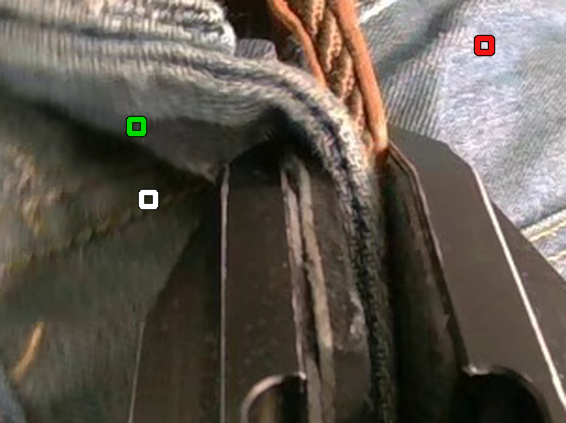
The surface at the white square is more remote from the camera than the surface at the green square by 2.4 cm.
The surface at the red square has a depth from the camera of 16.0 cm.
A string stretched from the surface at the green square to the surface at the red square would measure 10.1 cm.
